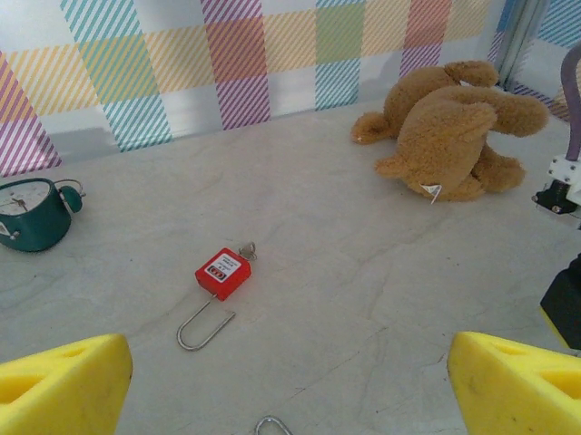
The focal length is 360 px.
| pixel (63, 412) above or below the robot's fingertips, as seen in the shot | below |
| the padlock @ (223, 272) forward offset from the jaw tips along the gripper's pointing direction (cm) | 24 |
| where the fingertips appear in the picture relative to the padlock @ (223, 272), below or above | below |
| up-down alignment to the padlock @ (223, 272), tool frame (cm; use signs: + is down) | 14 |
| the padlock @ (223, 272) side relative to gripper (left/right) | left |
